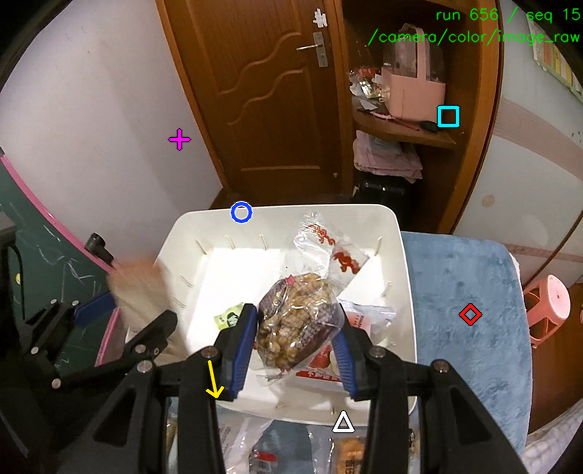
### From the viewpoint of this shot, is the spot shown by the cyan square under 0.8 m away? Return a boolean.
true

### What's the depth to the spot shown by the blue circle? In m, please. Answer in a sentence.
I'd estimate 0.303 m.

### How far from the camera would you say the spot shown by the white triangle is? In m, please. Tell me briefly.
0.143 m, roughly.

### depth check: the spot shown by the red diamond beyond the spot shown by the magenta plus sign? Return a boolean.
false

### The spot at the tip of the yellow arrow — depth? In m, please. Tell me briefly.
Estimated at 0.063 m.

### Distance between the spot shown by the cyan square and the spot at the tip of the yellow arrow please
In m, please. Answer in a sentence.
The distance is about 0.755 m.

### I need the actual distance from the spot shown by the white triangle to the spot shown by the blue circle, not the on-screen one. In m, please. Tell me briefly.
Roughly 0.277 m in a straight line.

